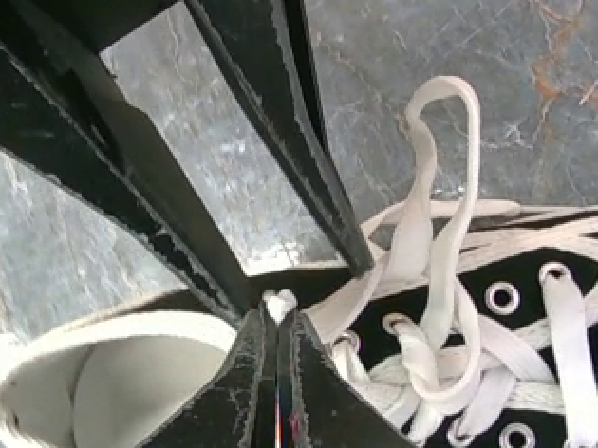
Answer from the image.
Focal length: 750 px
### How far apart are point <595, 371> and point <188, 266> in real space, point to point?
about 0.110 metres

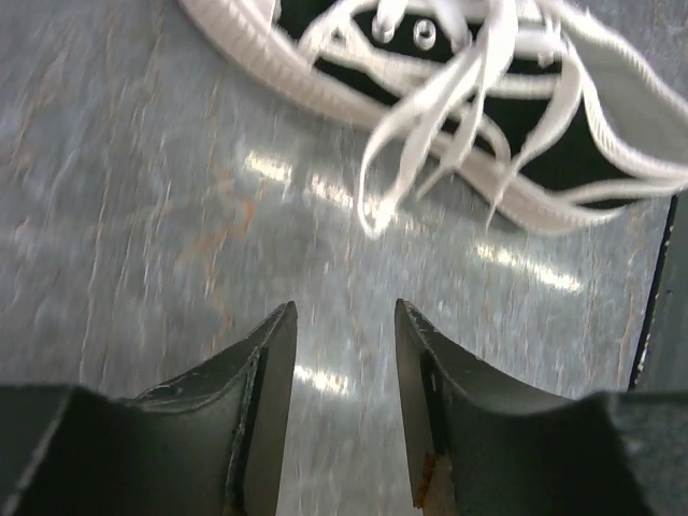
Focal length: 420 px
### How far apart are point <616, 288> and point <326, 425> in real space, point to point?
about 0.226 metres

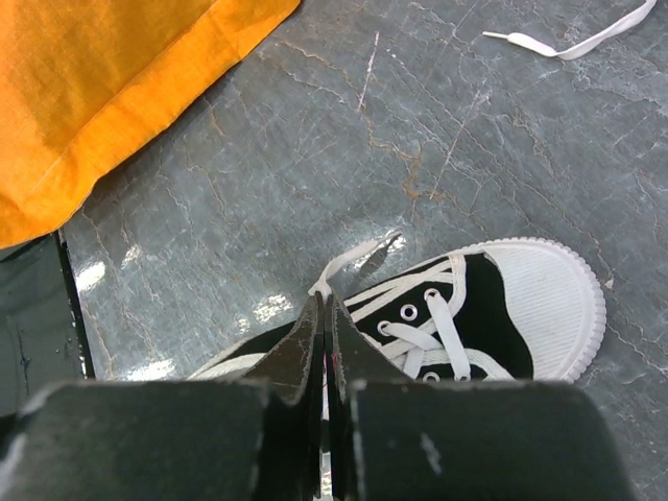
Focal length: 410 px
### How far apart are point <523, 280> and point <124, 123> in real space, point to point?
about 0.322 metres

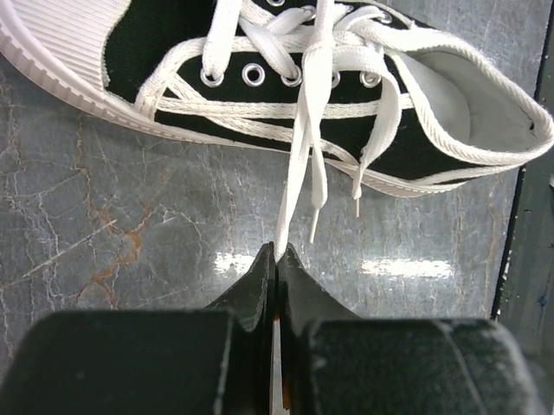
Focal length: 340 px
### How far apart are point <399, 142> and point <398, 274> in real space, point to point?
about 0.132 metres

